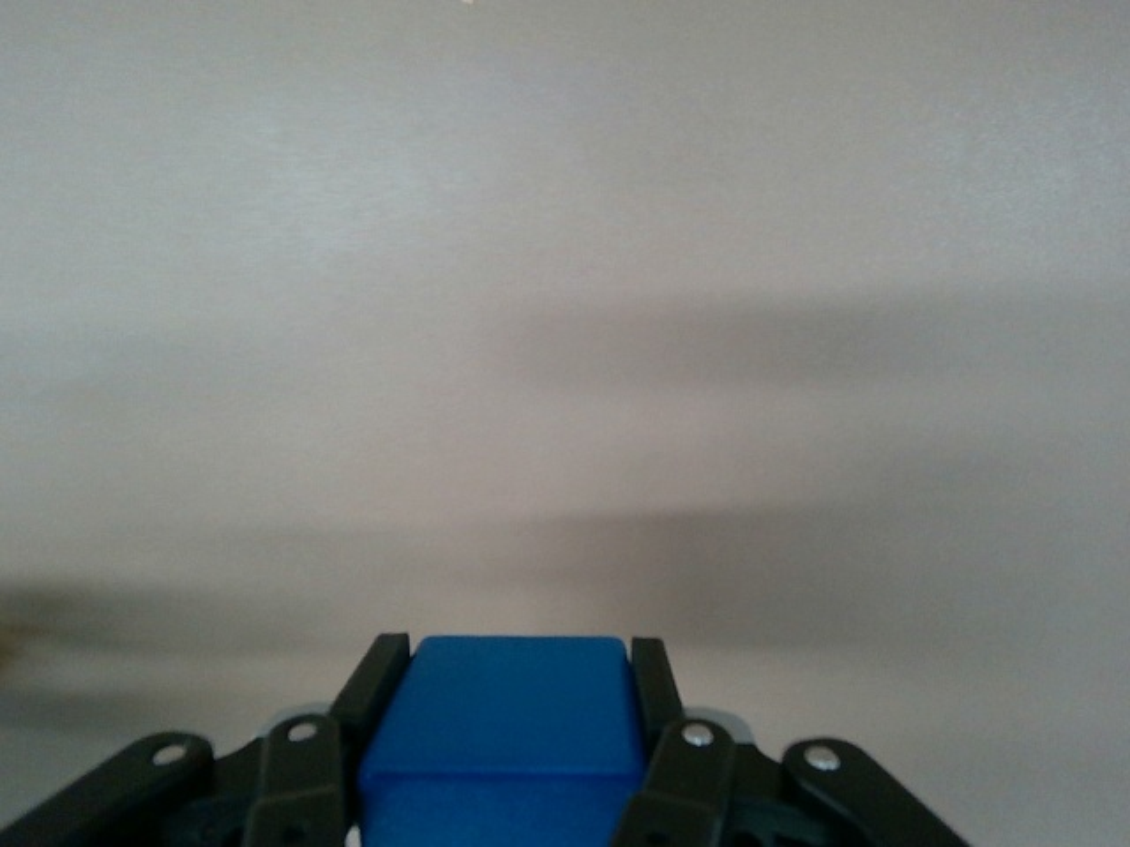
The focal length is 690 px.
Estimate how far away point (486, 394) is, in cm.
26.2
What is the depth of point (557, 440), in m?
0.27
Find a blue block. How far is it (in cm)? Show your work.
Pixel: (507, 736)
Edge pixels: (373, 742), (640, 742)
Size in the image = 640 - 373 = 267 px
True size: about 4.7 cm
Distance from the camera = focal length * true size / size in the image = 690 * 4.7 / 267 = 12.1 cm
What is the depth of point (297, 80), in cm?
23.7
